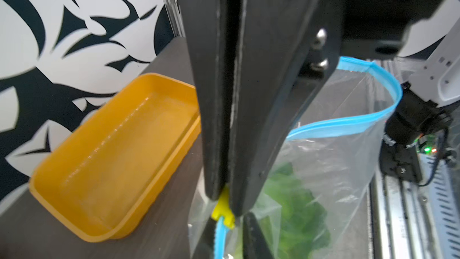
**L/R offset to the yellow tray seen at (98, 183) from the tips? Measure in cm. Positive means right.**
-28.9

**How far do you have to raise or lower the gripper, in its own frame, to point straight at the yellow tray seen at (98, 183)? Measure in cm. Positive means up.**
-22.5

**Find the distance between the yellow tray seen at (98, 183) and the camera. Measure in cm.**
41.8

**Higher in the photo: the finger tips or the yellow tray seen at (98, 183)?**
the yellow tray seen at (98, 183)

